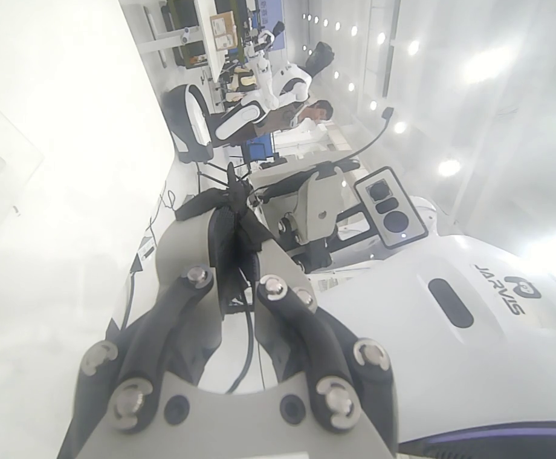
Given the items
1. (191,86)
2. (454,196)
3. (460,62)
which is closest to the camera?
(191,86)

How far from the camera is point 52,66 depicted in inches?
12.69

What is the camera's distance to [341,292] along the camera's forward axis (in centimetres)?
47.9

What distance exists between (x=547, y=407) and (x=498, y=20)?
5.02 meters

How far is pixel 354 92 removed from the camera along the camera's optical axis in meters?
6.34

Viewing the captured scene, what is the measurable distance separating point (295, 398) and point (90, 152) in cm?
46.5

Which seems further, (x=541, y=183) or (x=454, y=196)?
(x=454, y=196)

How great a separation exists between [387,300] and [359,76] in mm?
6898

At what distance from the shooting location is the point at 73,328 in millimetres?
315

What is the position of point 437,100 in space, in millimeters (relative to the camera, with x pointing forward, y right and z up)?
(4634, 2515, 2088)

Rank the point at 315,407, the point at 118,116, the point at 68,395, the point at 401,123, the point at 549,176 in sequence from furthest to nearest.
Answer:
the point at 401,123, the point at 549,176, the point at 118,116, the point at 68,395, the point at 315,407

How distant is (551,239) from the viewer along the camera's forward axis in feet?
12.32

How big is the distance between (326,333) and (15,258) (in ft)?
1.10

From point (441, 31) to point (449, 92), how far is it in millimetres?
921

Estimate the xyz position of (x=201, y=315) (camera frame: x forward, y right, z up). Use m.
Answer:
(0.089, -0.026, -0.029)

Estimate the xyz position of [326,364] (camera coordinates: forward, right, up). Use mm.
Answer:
(72, 11, -34)

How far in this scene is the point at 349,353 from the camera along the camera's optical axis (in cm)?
7.9

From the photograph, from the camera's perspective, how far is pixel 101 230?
15.35 inches

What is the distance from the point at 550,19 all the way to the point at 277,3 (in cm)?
436.7

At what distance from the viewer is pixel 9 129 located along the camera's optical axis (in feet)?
0.83

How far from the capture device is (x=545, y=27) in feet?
10.96

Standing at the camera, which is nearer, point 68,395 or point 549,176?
point 68,395

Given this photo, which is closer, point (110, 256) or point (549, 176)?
point (110, 256)
